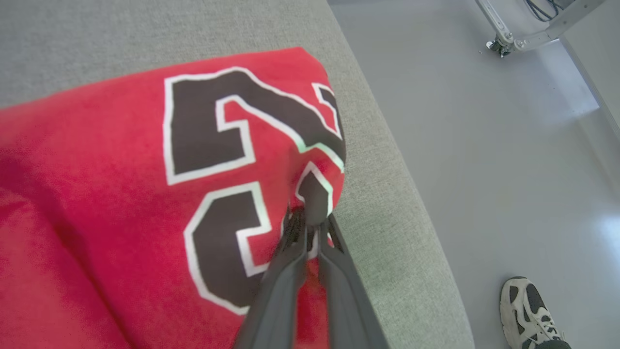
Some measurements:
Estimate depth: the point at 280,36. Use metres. 0.208
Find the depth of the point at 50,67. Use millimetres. 147
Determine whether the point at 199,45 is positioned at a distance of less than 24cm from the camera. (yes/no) yes
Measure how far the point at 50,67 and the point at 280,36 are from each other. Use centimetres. 16.5
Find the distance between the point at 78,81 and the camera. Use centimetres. 14.8
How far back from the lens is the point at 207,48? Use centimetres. 18.0
